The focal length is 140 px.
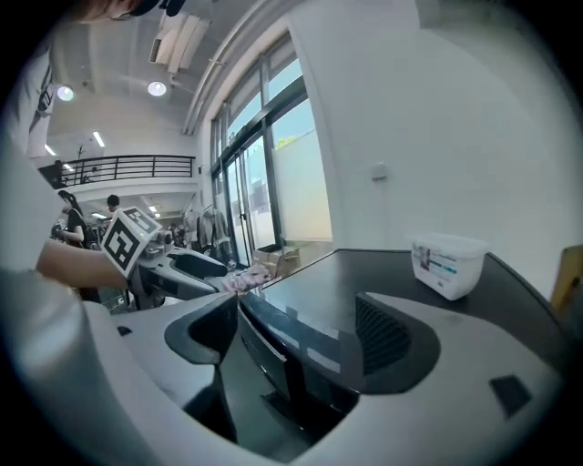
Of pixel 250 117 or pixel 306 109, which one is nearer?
pixel 306 109

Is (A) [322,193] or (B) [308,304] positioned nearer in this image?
(B) [308,304]

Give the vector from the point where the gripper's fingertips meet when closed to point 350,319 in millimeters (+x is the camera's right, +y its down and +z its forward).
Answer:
(93, 86, 77)

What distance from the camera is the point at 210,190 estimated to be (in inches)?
141.91

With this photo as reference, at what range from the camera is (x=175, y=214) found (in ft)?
12.203

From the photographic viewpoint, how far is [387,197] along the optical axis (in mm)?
714

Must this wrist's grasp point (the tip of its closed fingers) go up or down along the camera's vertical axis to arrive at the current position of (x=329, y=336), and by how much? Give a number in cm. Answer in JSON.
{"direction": "down", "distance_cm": 9.3}

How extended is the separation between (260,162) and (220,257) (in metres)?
2.183

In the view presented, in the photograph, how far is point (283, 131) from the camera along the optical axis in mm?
1629

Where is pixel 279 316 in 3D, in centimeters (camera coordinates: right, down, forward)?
(-2.8, 15.2, 21.7)

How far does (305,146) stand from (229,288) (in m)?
1.689

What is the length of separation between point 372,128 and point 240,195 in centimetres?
236.5

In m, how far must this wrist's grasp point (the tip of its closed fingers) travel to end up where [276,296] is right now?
0.207

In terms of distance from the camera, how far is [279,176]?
5.822 feet

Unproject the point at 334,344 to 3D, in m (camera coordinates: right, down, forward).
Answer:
(0.051, 0.146, 0.141)

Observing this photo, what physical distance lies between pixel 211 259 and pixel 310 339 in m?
0.224

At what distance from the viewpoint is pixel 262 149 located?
1.923 m

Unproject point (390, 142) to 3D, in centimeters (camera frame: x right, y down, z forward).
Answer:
(56.7, -52.3, 63.5)

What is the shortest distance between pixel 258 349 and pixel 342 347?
144mm

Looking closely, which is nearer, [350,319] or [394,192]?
[350,319]

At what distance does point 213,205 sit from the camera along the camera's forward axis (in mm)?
3634

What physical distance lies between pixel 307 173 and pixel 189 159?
16.509 ft

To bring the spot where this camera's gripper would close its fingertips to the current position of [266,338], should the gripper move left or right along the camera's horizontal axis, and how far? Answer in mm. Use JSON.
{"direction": "left", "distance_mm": 37}

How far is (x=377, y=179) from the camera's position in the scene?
0.736 m

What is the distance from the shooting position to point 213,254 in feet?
8.859

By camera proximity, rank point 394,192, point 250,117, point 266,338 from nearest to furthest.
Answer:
1. point 266,338
2. point 394,192
3. point 250,117

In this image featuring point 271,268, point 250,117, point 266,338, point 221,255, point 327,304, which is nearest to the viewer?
point 266,338
